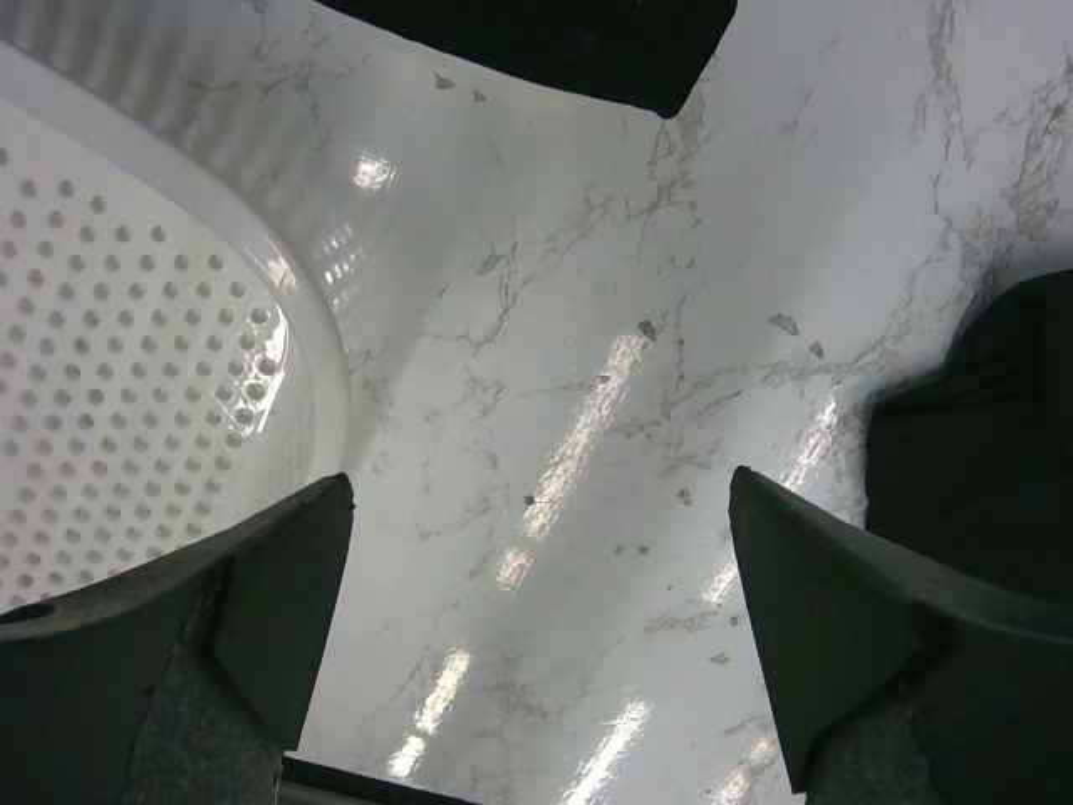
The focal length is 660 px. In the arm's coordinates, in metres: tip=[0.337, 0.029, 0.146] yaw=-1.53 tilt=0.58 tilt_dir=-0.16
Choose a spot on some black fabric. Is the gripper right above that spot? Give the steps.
Black fabric: pixel (627, 51)
Where the gripper would land: (501, 351)
Error right in the image ~ 0.035 m
Error up in the image ~ 0.103 m
Image right, in the arm's axes = (cos(yaw), sin(yaw)) = (cos(-1.53), sin(-1.53)) = (0.041, -0.999)
Image up, in the arm's axes = (-sin(yaw), cos(yaw)) = (0.999, 0.041)
Move = error right * image right + error up * image up = 0.035 * (0.041, -0.999) + 0.103 * (0.999, 0.041) = (0.104, -0.031) m
Target = tip + move = (0.337, 0.029) + (0.104, -0.031) = (0.441, -0.002) m
Length of the move = sqrt(0.104**2 + (-0.031)**2) = 0.109 m
Lined up (within 0.02 m)? 0.109 >= 0.02, so no
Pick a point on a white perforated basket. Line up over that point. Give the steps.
White perforated basket: pixel (170, 403)
Where the gripper would land: (501, 351)
Error right in the image ~ -0.134 m
Error up in the image ~ -0.015 m
Image right, in the arm's axes = (cos(yaw), sin(yaw)) = (cos(-1.53), sin(-1.53)) = (0.041, -0.999)
Image up, in the arm's axes = (-sin(yaw), cos(yaw)) = (0.999, 0.041)
Move = error right * image right + error up * image up = -0.134 * (0.041, -0.999) + (-0.015) * (0.999, 0.041) = (-0.020, 0.133) m
Target = tip + move = (0.337, 0.029) + (-0.020, 0.133) = (0.317, 0.162) m
Length of the move = sqrt((-0.020)**2 + 0.133**2) = 0.134 m
Lined up already (within 0.02 m)? 0.134 >= 0.02, so no
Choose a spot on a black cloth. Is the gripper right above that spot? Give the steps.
Black cloth: pixel (969, 451)
Where the gripper would land: (501, 351)
Error right in the image ~ 0.205 m
Error up in the image ~ -0.047 m
Image right, in the arm's axes = (cos(yaw), sin(yaw)) = (cos(-1.53), sin(-1.53)) = (0.041, -0.999)
Image up, in the arm's axes = (-sin(yaw), cos(yaw)) = (0.999, 0.041)
Move = error right * image right + error up * image up = 0.205 * (0.041, -0.999) + (-0.047) * (0.999, 0.041) = (-0.039, -0.207) m
Target = tip + move = (0.337, 0.029) + (-0.039, -0.207) = (0.298, -0.178) m
Length of the move = sqrt((-0.039)**2 + (-0.207)**2) = 0.211 m
Lined up (within 0.02 m)? 0.211 >= 0.02, so no
